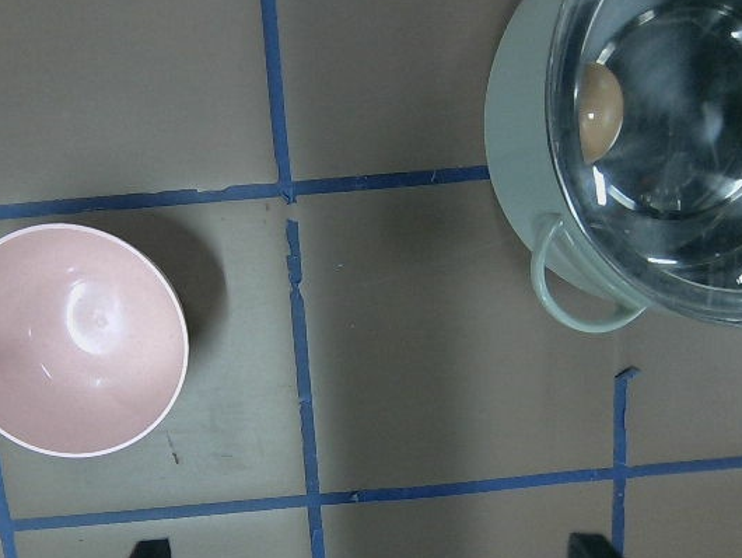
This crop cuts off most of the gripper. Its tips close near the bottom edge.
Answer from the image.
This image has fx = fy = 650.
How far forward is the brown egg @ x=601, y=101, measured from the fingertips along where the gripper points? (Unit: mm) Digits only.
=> 244
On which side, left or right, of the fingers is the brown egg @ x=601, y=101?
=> right
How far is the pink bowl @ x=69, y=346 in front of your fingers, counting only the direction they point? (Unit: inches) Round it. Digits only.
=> 12
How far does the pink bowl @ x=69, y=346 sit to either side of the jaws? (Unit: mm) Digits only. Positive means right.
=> -188
